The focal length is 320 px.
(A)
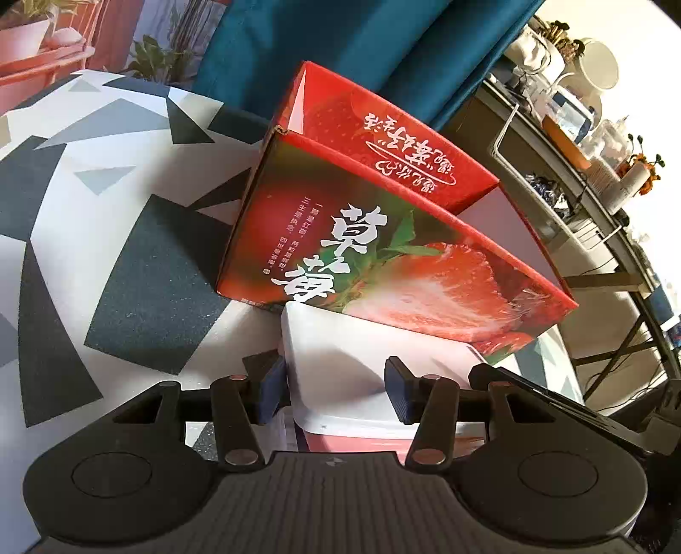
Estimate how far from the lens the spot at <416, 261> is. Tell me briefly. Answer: The camera is 19.3 cm from the spot at <416, 261>.
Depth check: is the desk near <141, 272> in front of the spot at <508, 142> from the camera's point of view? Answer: yes
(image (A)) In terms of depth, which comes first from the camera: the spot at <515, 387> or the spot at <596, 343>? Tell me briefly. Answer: Looks like the spot at <515, 387>.
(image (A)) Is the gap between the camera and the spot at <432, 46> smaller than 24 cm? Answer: no
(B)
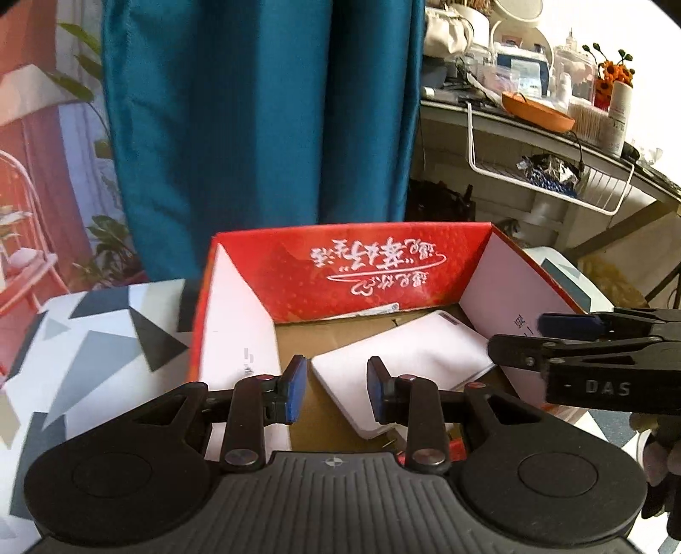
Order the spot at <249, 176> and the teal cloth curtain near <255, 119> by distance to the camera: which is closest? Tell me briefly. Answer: The teal cloth curtain near <255, 119> is the nearer one.
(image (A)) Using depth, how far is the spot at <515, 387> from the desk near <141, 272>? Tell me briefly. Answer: approx 22.3 cm
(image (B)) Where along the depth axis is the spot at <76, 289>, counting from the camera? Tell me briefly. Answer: Roughly 65.0 cm.
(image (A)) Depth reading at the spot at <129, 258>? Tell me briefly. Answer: 19.3 cm, roughly.
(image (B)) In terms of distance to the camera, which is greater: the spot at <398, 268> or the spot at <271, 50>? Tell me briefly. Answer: The spot at <398, 268> lies farther out.
